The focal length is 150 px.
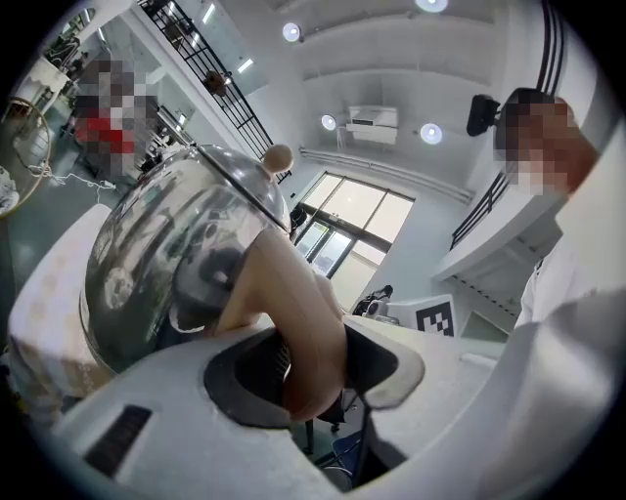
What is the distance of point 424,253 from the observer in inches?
120.25

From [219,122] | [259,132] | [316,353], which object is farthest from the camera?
[259,132]

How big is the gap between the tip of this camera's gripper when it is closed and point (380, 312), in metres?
0.095

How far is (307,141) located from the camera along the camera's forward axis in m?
5.017

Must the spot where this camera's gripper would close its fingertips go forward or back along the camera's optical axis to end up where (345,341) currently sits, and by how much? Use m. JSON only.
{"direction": "back", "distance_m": 0.035}

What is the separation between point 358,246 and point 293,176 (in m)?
3.696

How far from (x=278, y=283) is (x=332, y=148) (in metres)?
6.113

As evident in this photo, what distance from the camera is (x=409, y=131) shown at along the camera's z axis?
302.1cm

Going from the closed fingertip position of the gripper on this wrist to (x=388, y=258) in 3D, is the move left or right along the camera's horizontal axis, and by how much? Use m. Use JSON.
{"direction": "right", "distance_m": 1.841}

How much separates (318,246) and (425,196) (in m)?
3.481

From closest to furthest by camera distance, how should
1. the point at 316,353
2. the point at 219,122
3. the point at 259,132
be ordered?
the point at 316,353, the point at 219,122, the point at 259,132

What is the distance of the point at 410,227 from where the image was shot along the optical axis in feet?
11.204

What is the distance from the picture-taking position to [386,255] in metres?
3.406

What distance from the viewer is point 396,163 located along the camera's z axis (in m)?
3.808

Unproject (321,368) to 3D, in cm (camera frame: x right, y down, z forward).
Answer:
(0.5, 6.7, 6.8)

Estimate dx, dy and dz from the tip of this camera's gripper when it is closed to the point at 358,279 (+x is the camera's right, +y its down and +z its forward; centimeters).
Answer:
(115.2, 77.5, 352.4)

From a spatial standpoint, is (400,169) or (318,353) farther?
(400,169)

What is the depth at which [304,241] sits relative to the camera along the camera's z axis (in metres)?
4.573

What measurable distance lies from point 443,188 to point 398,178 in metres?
1.352

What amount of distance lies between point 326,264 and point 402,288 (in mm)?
2045

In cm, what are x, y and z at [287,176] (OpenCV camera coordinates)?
(-102.8, -283.5, 547.9)

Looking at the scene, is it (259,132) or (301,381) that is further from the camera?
(259,132)

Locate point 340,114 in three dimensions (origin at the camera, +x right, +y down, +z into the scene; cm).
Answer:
(88.5, -423.6, 371.7)

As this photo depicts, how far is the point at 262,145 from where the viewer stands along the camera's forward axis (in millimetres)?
4162

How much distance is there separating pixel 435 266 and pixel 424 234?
0.826 m

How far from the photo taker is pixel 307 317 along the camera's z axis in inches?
2.83
